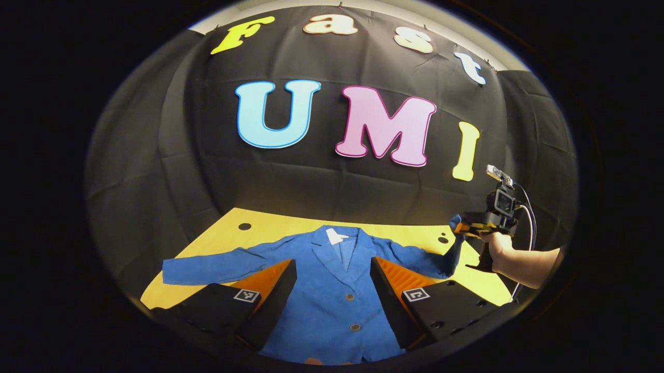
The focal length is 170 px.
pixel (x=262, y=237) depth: 0.554 metres
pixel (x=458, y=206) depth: 0.651 metres
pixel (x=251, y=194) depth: 0.692 metres
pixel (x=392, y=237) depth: 0.629 metres
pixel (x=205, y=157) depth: 0.617 metres
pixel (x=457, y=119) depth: 0.500 metres
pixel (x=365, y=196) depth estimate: 0.666 metres
